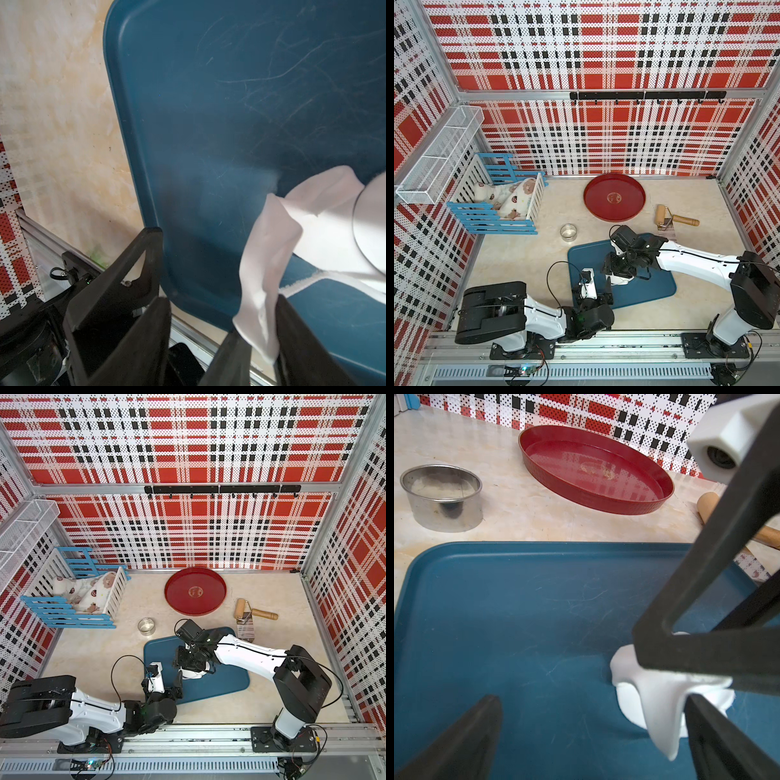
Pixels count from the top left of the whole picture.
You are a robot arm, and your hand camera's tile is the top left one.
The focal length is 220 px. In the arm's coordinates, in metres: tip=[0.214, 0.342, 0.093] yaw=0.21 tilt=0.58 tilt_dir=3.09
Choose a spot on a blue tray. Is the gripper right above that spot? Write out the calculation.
Blue tray: pixel (239, 100)
Spot straight below the gripper: (274, 233)
Offset right in the picture: about -0.030 m
Offset up in the picture: about 0.085 m
Picture right, in the arm's axes = (cos(yaw), sin(yaw)) = (cos(0.21), sin(0.21)) = (0.978, 0.208)
Picture up, in the arm's axes = (-sin(yaw), cos(yaw)) = (-0.208, 0.978)
Move = offset right * picture right + offset up * picture up = -0.030 * (0.978, 0.208) + 0.085 * (-0.208, 0.978) = (-0.047, 0.077) m
New position = tip + move = (0.214, 0.342) + (-0.047, 0.077) = (0.167, 0.419) m
Distance to move = sqrt((-0.047)^2 + 0.077^2) = 0.090 m
Lined up (within 0.02 m)? 0.090 >= 0.02, so no
